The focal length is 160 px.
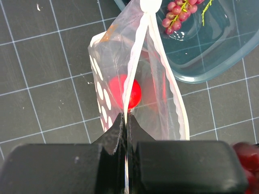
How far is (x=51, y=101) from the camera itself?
371 millimetres

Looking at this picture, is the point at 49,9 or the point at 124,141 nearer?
the point at 124,141

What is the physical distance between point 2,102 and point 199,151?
1.484 ft

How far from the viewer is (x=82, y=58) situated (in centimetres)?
36.7

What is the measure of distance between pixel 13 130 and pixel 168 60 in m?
0.403

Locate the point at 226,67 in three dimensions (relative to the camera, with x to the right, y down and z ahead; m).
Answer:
(0.191, -0.062, 0.312)

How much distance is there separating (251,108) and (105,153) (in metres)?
0.491

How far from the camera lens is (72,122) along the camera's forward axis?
37.9 centimetres

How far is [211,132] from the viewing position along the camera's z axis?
40.8 cm

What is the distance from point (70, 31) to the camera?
35.9cm

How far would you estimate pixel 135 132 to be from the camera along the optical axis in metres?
0.097

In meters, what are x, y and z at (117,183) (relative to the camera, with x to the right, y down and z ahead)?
(-0.005, 0.036, 0.066)

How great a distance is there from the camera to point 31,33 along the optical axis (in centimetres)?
35.4

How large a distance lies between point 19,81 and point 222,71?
44.1 cm

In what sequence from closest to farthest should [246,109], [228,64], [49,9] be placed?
[228,64]
[49,9]
[246,109]

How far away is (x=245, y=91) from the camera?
40.4 cm

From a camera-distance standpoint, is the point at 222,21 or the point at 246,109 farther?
the point at 246,109
